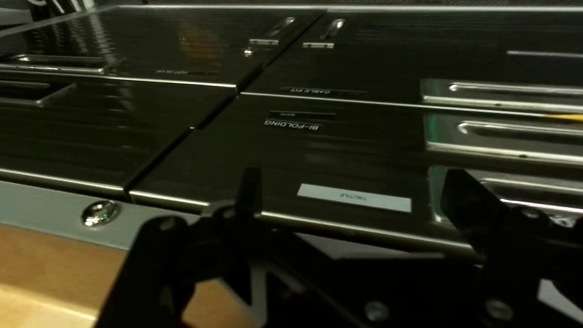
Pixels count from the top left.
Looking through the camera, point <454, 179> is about 150 millimetres away.
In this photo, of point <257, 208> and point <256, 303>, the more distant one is point <257, 208>.
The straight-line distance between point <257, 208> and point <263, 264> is 44 millimetres.
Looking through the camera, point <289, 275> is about 82 millimetres away.
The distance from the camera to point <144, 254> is 91 millimetres.
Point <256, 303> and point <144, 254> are 35 millimetres apart.
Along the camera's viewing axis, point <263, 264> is 91 millimetres out.
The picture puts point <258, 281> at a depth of 97 millimetres.
